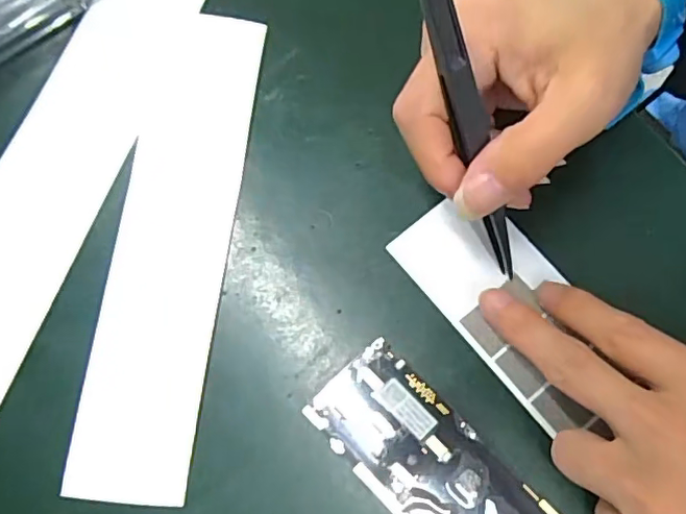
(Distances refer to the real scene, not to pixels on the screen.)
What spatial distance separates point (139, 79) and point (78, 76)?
0.091 ft

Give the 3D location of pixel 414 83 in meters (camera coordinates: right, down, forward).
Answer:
(0.025, -0.058, 0.204)

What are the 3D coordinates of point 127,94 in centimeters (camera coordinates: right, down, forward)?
(-9.7, -7.4, 29.3)

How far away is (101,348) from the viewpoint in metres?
0.257

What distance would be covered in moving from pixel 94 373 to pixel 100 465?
3.8cm

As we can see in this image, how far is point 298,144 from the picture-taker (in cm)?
27.5

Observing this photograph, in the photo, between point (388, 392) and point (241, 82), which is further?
point (241, 82)

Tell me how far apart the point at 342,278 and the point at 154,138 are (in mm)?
112

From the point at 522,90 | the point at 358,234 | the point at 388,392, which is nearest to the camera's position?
the point at 522,90

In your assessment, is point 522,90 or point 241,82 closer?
point 522,90

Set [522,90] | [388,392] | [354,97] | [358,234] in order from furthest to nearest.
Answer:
[354,97]
[358,234]
[388,392]
[522,90]

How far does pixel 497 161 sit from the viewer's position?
20.1 cm

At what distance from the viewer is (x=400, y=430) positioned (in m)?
0.225

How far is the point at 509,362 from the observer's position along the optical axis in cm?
23.0

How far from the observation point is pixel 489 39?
0.197 m

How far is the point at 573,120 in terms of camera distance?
7.75 inches

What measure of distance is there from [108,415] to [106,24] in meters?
0.185

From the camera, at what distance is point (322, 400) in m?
0.232

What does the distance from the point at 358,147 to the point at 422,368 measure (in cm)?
10.4

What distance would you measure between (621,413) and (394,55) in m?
0.194

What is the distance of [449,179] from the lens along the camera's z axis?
0.690ft

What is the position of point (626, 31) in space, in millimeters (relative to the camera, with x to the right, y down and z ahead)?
(102, -81, 208)

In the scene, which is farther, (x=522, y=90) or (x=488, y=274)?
(x=488, y=274)
